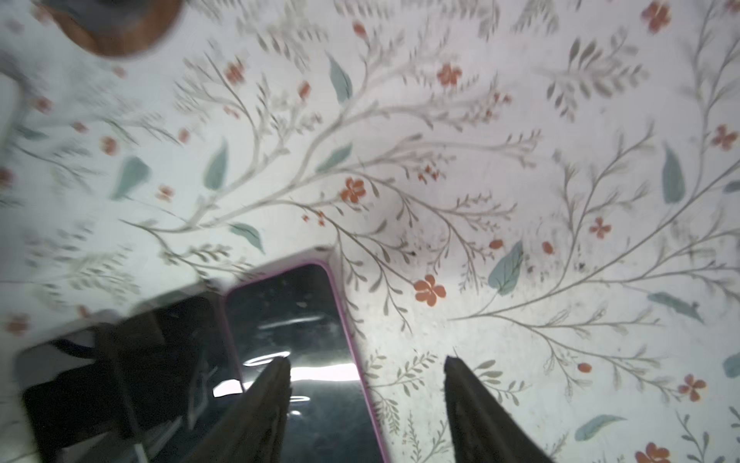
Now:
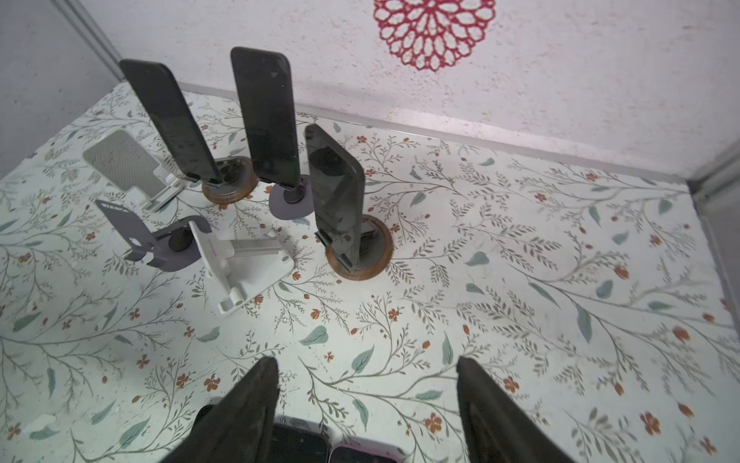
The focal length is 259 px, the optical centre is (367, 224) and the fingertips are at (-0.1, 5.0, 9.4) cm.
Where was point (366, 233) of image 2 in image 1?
out of view
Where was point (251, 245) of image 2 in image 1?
out of view
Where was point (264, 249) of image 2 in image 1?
out of view
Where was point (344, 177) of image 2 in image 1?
out of view
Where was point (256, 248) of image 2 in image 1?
out of view
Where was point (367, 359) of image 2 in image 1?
[224, 163]
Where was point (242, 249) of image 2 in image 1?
out of view
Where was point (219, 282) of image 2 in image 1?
out of view
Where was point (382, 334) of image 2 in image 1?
[230, 114]
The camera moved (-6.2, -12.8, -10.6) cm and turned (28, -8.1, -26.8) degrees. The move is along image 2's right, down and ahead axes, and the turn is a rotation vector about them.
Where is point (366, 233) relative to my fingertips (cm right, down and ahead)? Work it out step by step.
Match in image 1: out of view, so can't triangulate
Estimated depth ≈ 34.6 cm
Right of the camera = (x - centre x) · depth / focal length = (366 - 367) · 34.6 / 259 = -0.1 cm
Down from the camera = (y - centre y) · depth / focal length = (233 - 224) · 34.6 / 259 = 1.2 cm
Offset = (right, down, depth) - fingertips = (-0.1, 1.2, 34.6) - (-0.1, 5.0, 9.4) = (0.0, -3.8, 25.2) cm
If I closed now, would that point be between the fingertips? no
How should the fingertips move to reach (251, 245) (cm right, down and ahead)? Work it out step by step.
Match in image 1: out of view, so can't triangulate
Estimated depth ≈ 31.2 cm
Right of the camera = (x - centre x) · depth / focal length = (251 - 367) · 31.2 / 259 = -14.0 cm
Down from the camera = (y - centre y) · depth / focal length = (245 - 224) · 31.2 / 259 = 2.5 cm
Offset = (right, down, depth) - fingertips = (-14.0, 2.5, 31.2) - (-0.1, 5.0, 9.4) = (-13.9, -2.5, 21.8) cm
If I closed now, would that point be between the fingertips? no
